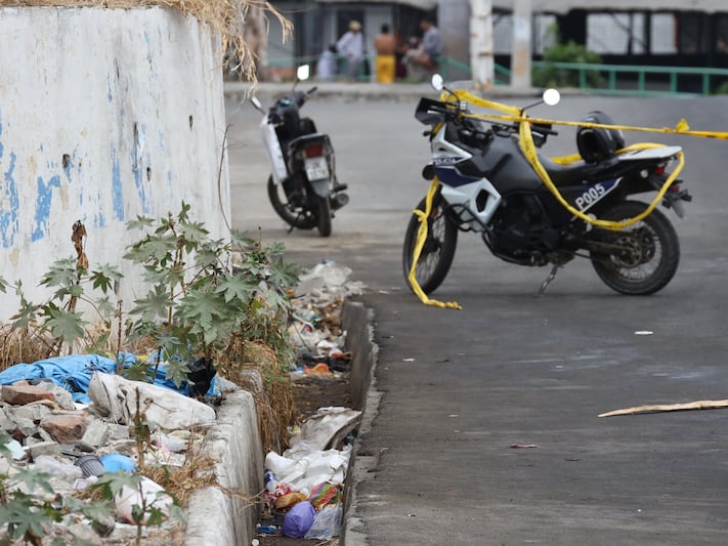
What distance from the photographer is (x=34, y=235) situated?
11.0 m

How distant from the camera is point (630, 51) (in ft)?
196

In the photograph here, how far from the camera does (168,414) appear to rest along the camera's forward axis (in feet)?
30.4

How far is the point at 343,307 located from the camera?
17228 millimetres

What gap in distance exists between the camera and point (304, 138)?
2156 centimetres

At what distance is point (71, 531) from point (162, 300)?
2.60m

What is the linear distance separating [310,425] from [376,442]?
1560mm

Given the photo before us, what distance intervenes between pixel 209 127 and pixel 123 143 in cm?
235

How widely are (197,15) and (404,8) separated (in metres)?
49.1

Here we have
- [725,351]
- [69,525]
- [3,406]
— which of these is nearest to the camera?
[69,525]

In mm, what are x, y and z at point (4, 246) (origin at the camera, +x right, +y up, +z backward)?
(-1565, 116, -10772)

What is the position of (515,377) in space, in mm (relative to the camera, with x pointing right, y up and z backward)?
(767, -529, -12537)

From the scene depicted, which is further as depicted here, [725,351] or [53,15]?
[725,351]

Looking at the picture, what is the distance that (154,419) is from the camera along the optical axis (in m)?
9.15

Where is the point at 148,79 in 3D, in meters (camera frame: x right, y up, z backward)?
(-1.07, 0.96, -12.27)

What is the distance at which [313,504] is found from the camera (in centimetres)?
1016

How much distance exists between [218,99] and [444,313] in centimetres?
198

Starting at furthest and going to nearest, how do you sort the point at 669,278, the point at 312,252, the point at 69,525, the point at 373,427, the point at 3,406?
1. the point at 312,252
2. the point at 669,278
3. the point at 373,427
4. the point at 3,406
5. the point at 69,525

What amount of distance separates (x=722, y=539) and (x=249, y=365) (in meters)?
4.21

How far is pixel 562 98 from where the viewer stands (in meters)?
47.1

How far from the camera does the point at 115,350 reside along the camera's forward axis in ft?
36.5

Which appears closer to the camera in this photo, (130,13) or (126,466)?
(126,466)

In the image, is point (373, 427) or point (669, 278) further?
point (669, 278)
